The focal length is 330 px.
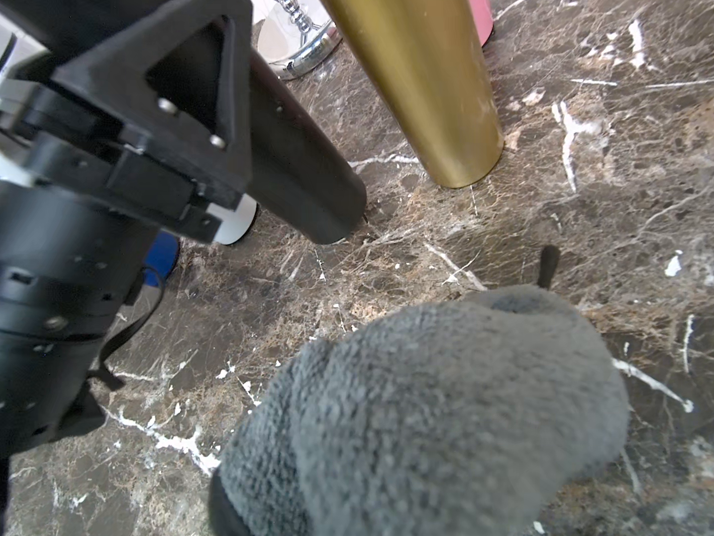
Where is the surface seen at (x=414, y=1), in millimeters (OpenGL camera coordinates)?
(25, 105, -138)

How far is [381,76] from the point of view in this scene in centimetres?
17.8

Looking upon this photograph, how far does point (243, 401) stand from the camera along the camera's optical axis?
0.994ft

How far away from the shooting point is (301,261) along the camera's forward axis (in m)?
0.318

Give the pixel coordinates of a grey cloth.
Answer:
(435, 406)

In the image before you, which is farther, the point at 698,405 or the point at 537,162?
the point at 537,162

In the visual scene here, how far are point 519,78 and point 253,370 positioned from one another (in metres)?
0.319

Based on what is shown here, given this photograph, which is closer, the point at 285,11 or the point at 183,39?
the point at 183,39

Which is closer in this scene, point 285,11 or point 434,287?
point 434,287

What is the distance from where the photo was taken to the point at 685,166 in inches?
6.79

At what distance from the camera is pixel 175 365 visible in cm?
37.0

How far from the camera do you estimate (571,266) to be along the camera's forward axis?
19.1cm

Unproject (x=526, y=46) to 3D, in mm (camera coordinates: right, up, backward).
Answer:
(139, 169, -256)

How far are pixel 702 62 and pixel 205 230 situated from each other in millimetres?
302

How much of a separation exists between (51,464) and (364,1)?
0.562 m

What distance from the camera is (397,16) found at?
0.143 m

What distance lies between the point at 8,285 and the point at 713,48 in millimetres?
377

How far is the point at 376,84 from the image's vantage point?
0.616 feet
